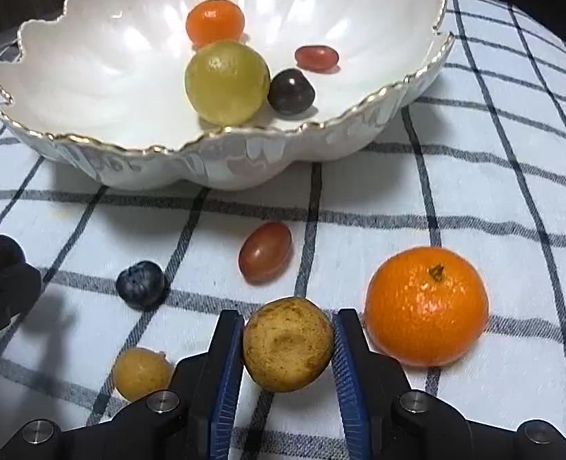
Check which of point column 62, row 110 and point column 142, row 33 is farther from the camera.
Answer: Point column 142, row 33
How far back from the lens is point column 136, row 199? A rough figure will do. Write numbers in words.
Answer: Nine inches
Give the depth of point column 446, row 324 relative to the camera. A rough figure will do. Write numbers in words.
Answer: Five inches
How big is the depth gap between point column 514, row 285 and point column 380, row 315? A rough figure will do. Write numbers in words.
Answer: One inch
What distance separates point column 178, row 153 from the camera? A rough figure will do. Write numbers in words.
Answer: Six inches
